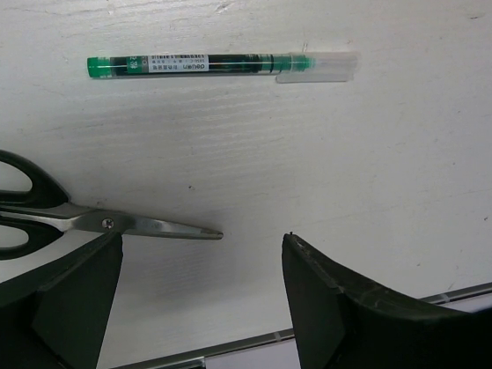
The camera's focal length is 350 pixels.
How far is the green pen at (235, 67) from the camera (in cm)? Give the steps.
Physical size ≈ 14.5 cm
Edges: (88, 70), (356, 66)
Size in the image = sqrt((356 - 88)^2 + (70 - 66)^2) = 268 px
Depth = focal length * physical size / size in the image = 350 * 14.5 / 268 = 18.9 cm
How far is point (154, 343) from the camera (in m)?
0.254
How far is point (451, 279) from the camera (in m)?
0.283
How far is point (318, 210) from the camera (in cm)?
23.1
